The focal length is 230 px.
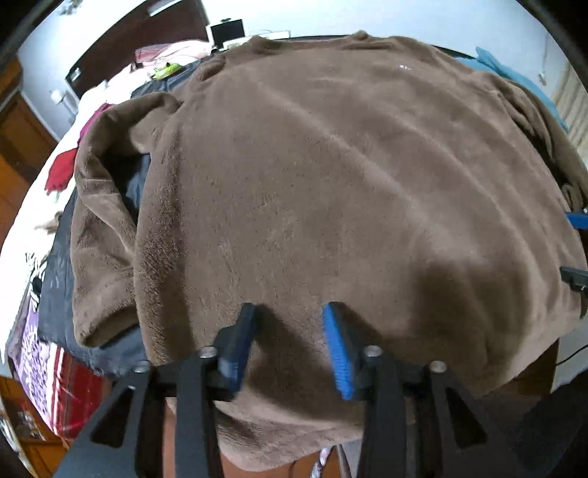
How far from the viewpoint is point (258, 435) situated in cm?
10.0

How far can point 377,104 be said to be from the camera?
0.19m

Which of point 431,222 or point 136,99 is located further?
point 136,99

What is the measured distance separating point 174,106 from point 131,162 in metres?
0.10

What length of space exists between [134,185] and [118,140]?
3.46 inches

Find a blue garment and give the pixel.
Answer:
(514, 73)

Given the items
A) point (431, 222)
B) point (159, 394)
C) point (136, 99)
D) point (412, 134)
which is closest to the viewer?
point (159, 394)

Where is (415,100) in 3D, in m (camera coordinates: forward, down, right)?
(0.190, -0.175, 0.145)

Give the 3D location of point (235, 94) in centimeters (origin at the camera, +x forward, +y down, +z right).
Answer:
(23.3, -20.0, -7.0)

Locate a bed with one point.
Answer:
[22, 220]

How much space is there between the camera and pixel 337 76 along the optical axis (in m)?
0.23

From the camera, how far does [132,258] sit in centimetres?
14.2

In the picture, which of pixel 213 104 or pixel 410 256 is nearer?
pixel 410 256

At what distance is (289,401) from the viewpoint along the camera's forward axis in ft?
0.34

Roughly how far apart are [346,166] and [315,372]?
0.14 meters

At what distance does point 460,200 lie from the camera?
0.13 metres

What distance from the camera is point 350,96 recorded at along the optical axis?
0.20 m

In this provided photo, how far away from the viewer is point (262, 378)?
109mm

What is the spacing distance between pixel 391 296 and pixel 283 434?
0.336 feet

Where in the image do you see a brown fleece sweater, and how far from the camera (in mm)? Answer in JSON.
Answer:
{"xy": [330, 183], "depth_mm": 152}
